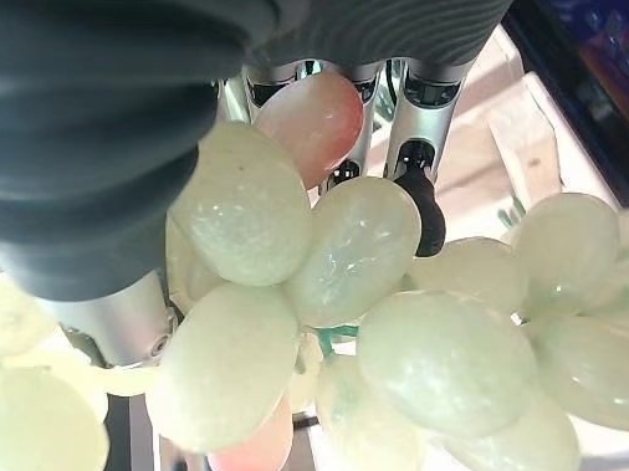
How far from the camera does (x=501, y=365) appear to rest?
69 mm

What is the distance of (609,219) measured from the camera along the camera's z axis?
10.3cm

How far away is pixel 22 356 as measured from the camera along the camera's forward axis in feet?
0.273

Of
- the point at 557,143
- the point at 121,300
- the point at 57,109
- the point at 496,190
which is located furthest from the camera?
the point at 496,190

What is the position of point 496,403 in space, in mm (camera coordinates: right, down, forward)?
(33, 30, 68)

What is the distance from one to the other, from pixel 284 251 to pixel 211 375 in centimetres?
3.0

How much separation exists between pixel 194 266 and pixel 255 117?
0.046 m

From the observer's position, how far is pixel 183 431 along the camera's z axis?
8.1 cm

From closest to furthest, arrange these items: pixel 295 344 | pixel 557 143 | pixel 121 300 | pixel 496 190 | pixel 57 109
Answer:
pixel 57 109 → pixel 121 300 → pixel 295 344 → pixel 557 143 → pixel 496 190

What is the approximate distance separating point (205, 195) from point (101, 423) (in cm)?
6.7

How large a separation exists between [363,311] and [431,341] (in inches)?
0.62

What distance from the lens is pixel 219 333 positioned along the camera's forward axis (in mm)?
80

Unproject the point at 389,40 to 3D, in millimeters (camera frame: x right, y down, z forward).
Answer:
(15, -38, 83)

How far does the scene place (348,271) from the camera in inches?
3.16

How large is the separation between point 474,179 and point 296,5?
26.3 centimetres

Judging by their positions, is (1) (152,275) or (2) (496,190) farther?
(2) (496,190)

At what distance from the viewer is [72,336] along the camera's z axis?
0.242 feet

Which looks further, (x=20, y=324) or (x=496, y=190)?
(x=496, y=190)

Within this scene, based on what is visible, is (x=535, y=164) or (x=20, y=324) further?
(x=535, y=164)

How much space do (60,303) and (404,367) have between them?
0.060 m

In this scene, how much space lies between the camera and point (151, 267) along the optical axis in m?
0.069

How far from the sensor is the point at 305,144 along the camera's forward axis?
0.099 meters

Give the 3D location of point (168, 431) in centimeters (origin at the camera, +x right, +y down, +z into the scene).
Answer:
(-3.2, 4.3, 8.3)
